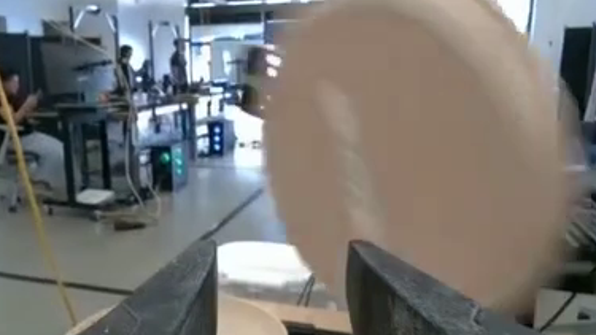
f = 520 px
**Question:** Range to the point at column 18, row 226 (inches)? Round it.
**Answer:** The depth is 147 inches.

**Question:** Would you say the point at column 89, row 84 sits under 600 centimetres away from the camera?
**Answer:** Yes.

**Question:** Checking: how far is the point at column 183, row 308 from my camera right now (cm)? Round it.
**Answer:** 7 centimetres.

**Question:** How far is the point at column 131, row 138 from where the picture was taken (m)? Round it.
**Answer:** Roughly 4.40 metres from the viewpoint.

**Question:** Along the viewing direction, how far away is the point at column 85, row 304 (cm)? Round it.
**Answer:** Roughly 263 centimetres.

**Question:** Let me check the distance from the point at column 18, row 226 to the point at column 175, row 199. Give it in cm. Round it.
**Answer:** Around 135 centimetres, point to point.

